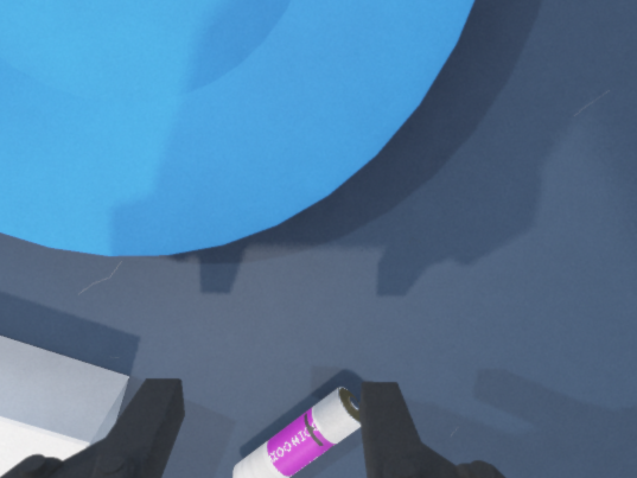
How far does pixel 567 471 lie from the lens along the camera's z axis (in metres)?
0.181

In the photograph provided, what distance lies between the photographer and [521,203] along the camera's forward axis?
5.77 inches

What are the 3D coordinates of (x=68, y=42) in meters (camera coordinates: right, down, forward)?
(-0.065, -0.051, 0.127)

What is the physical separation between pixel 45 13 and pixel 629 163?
0.539 feet

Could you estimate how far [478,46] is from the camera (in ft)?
0.433

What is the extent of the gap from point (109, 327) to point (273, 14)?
0.359ft

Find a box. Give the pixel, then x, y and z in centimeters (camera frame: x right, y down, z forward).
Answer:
(10, 408), at (-8.7, 4.8, 13.6)

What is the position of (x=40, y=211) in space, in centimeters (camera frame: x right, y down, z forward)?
(-7.5, -0.7, 13.1)

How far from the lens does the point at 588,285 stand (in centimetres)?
15.6

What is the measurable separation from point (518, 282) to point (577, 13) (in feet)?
0.254

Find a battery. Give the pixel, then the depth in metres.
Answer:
(298, 444), 0.160 metres

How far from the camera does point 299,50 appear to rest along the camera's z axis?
0.409 ft

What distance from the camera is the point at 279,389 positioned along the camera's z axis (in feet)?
0.552

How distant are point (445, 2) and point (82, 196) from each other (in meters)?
0.104

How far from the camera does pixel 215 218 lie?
0.131 metres

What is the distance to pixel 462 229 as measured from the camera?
0.149 m
